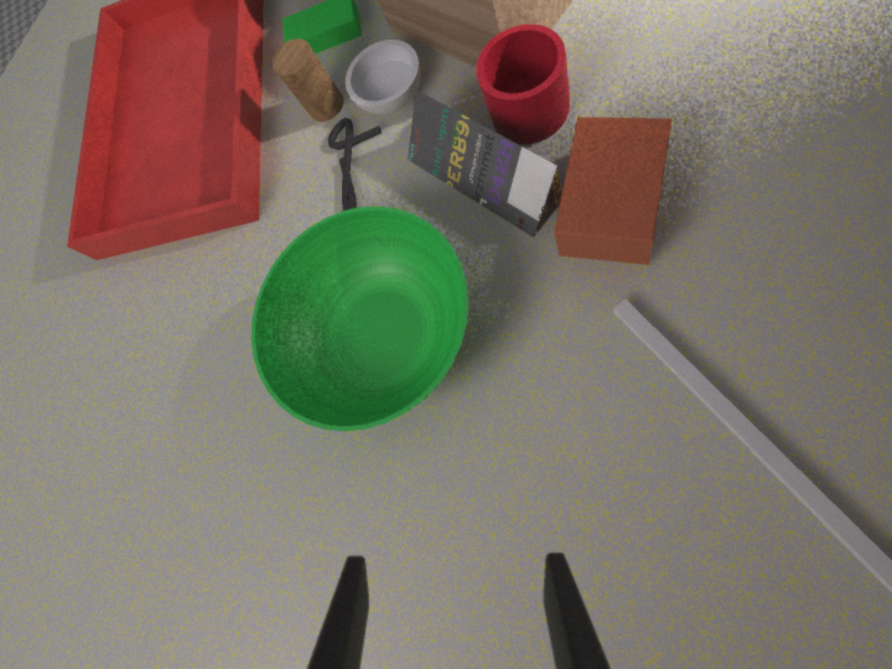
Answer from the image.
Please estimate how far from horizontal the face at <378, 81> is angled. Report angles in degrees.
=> 0
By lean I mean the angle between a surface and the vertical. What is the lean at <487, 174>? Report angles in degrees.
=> 37
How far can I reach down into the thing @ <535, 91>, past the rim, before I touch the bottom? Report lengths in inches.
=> 1.7
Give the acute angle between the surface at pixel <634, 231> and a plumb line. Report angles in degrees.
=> 90
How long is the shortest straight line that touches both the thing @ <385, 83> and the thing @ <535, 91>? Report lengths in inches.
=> 2.4
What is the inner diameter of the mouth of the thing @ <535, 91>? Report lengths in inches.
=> 1.9
